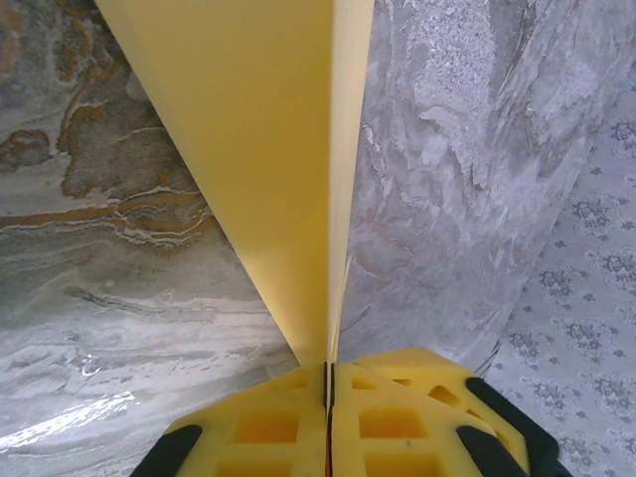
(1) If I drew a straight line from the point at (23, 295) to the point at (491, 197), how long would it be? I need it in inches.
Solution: 10.9 inches or so.
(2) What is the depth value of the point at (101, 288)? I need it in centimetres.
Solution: Looks like 9.1 centimetres.
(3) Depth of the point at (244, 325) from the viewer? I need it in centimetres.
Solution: It's roughly 13.7 centimetres from the lens.
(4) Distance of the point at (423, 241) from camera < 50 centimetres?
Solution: yes
